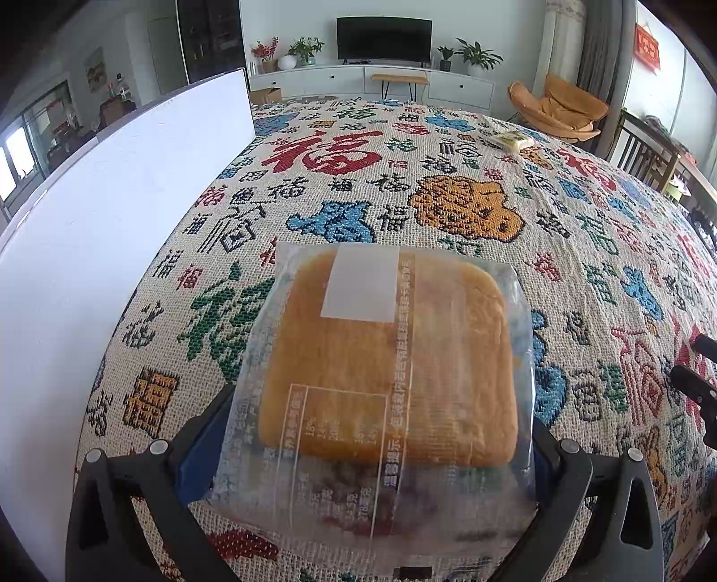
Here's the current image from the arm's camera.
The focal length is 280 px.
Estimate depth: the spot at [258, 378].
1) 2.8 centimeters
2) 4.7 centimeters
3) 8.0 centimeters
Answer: 3
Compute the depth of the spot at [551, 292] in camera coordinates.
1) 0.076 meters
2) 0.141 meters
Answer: 2
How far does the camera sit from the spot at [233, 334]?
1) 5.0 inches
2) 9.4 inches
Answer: 1
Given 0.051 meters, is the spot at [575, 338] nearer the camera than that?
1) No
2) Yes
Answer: 1
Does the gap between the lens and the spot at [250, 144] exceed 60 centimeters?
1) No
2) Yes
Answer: 1
